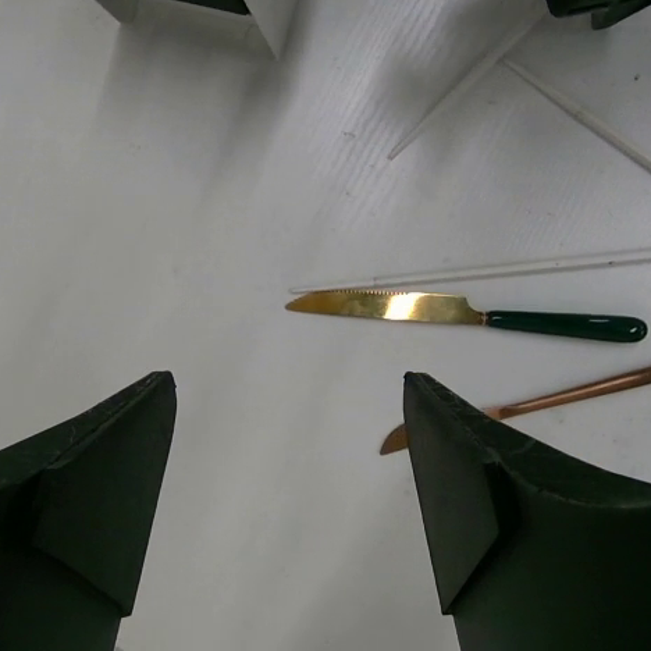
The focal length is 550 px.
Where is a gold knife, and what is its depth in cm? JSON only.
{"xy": [399, 306], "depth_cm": 31.6}
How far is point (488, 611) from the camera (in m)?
0.082
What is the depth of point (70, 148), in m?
0.348
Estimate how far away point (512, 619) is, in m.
0.075
